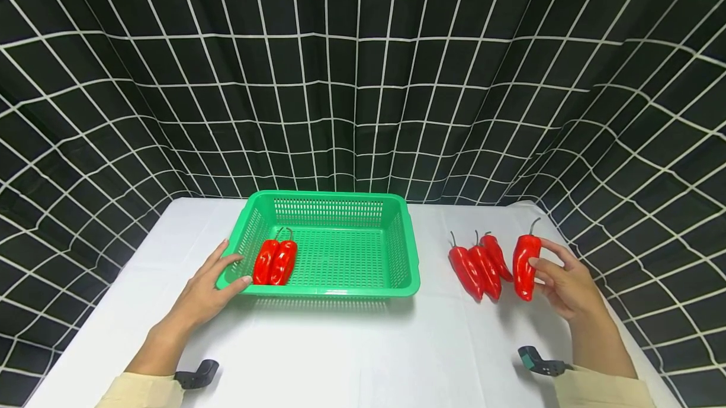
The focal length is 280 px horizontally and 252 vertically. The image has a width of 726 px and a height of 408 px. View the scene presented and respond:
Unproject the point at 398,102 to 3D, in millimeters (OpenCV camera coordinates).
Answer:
(70, -220, 551)

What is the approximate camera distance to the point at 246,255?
1.761 ft

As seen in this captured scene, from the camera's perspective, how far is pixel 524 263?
0.469 metres

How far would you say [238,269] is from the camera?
0.505m

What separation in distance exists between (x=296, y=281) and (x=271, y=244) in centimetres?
10.3

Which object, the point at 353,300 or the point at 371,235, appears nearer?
the point at 353,300

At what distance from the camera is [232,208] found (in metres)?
0.731

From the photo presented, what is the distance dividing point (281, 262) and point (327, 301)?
125 mm

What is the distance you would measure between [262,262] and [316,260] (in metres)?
0.110

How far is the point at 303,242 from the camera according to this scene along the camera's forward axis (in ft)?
2.101

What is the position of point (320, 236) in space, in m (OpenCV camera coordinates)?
(-0.099, 0.084, 0.657)

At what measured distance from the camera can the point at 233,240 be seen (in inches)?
20.57

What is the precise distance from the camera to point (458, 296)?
57.8 cm

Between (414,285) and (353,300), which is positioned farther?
(353,300)

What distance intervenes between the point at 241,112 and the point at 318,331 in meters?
0.489

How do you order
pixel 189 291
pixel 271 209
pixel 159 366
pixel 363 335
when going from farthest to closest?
pixel 271 209 → pixel 363 335 → pixel 189 291 → pixel 159 366

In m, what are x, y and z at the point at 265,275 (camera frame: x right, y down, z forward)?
(-0.192, 0.156, 0.549)

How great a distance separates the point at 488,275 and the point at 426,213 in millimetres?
221

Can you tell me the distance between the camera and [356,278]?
1.938 ft

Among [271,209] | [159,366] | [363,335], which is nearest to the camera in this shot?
[159,366]

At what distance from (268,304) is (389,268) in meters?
0.254

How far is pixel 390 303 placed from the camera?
561 millimetres

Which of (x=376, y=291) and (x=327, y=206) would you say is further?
(x=327, y=206)
